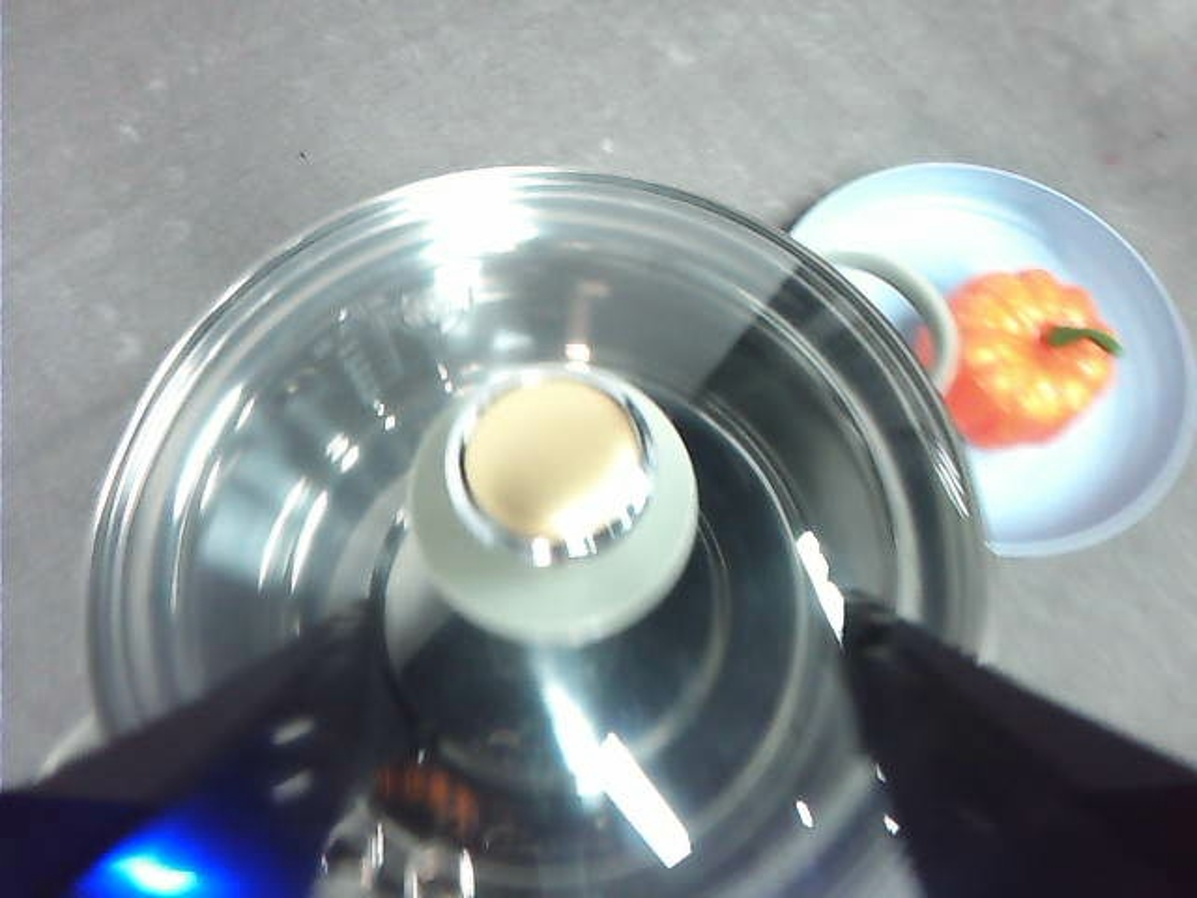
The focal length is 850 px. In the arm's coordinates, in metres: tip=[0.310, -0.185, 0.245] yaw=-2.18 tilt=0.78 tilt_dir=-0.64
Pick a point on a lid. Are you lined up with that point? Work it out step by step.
Lid: pixel (575, 420)
Spot straight below the gripper: (601, 720)
Gap right in the image ≈ -0.006 m
Gap up in the image ≈ 0.053 m
Image right, in the arm's axes = (cos(yaw), sin(yaw)) = (cos(-2.18), sin(-2.18)) = (-0.572, -0.820)
Image up, in the arm's axes = (-sin(yaw), cos(yaw)) = (0.820, -0.572)
Move = gap right × image right + gap up × image up = -0.006 × (-0.572, -0.820) + 0.053 × (0.820, -0.572) = (0.047, -0.025) m
New position = tip + move = (0.310, -0.185) + (0.047, -0.025) = (0.357, -0.210) m
Length of the move = √(0.047² + (-0.025)²) = 0.053 m
Lined up (within 0.02 m)? 0.053 ≥ 0.02, so no
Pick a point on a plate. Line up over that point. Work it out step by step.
Plate: pixel (949, 219)
Spot straight below the gripper: (601, 720)
Gap right in the image ≈ 0.180 m
Gap up in the image ≈ 0.256 m
Image right, in the arm's axes = (cos(yaw), sin(yaw)) = (cos(-2.18), sin(-2.18)) = (-0.572, -0.820)
Image up, in the arm's axes = (-sin(yaw), cos(yaw)) = (0.820, -0.572)
Move = gap right × image right + gap up × image up = 0.180 × (-0.572, -0.820) + 0.256 × (0.820, -0.572) = (0.107, -0.294) m
New position = tip + move = (0.310, -0.185) + (0.107, -0.294) = (0.417, -0.479) m
Length of the move = √(0.107² + (-0.294)²) = 0.313 m
Lined up before moving (within 0.02 m)? 0.313 ≥ 0.02, so no
